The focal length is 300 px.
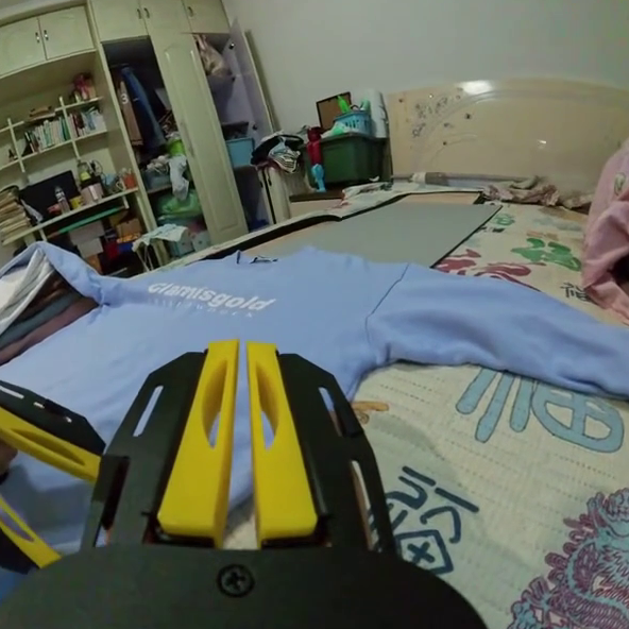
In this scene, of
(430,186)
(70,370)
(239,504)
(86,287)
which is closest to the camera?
(239,504)

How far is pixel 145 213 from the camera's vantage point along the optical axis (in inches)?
128.09

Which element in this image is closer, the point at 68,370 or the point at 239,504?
the point at 239,504

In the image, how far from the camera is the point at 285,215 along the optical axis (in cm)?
335.2

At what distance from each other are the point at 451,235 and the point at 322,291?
23.22 inches

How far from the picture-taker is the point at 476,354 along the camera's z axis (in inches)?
14.87

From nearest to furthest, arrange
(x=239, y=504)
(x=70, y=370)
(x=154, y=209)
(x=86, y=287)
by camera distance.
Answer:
1. (x=239, y=504)
2. (x=70, y=370)
3. (x=86, y=287)
4. (x=154, y=209)

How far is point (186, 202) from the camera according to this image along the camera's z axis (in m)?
3.536

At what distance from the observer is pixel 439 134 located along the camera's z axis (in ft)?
7.973

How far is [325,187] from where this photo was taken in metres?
2.978

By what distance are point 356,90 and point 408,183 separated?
49.82 inches

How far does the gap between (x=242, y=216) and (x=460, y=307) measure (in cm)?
412.0

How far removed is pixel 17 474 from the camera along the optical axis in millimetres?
228

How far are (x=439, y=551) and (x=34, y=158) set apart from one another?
4965 millimetres

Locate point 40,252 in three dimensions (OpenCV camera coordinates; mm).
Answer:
(-954, -262, 777)

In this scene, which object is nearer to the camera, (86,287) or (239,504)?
(239,504)

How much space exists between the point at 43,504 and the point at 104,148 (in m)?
4.721

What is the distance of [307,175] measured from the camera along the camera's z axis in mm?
3189

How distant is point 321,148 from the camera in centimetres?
284.1

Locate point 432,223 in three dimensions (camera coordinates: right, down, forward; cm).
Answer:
(47.7, -35.8, 116.1)

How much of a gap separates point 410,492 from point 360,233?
103.2 centimetres

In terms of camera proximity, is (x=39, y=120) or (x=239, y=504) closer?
(x=239, y=504)

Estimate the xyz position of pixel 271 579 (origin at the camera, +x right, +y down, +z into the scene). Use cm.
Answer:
(-0.8, 7.5, 6.5)
